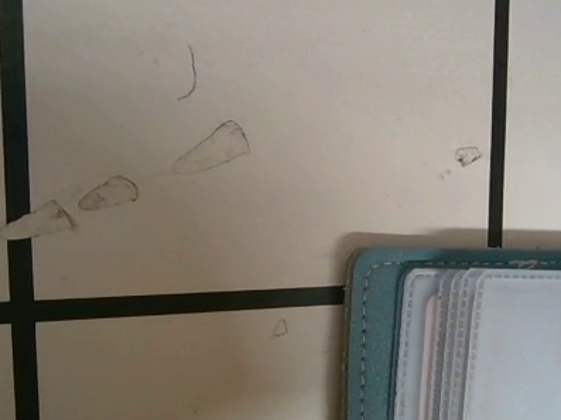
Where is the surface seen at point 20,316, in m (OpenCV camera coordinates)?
(-0.046, 0.019, 0.100)

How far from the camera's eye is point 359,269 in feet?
0.382

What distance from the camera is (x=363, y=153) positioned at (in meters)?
0.118

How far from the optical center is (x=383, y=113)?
119 mm

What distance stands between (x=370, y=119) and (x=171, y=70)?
0.041 m

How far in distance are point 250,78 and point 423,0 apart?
0.139 ft

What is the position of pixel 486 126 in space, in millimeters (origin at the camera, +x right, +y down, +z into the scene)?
(47, -19, 126)

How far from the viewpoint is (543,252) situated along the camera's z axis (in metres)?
0.129

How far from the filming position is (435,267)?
12.1 centimetres

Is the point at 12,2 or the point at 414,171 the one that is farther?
the point at 414,171

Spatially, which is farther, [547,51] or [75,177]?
[547,51]

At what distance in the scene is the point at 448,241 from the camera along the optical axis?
0.407 ft

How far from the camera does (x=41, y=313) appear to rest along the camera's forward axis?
0.101 meters

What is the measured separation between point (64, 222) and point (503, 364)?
9.9cm

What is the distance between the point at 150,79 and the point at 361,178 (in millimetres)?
46

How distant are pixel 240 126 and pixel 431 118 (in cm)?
4.2

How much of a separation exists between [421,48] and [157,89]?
57 mm

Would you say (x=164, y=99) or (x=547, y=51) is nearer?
(x=164, y=99)

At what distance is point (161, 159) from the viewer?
0.107 meters

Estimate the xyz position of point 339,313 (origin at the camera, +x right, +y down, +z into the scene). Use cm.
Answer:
(1.3, 2.2, 11.7)

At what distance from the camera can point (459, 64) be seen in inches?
4.89
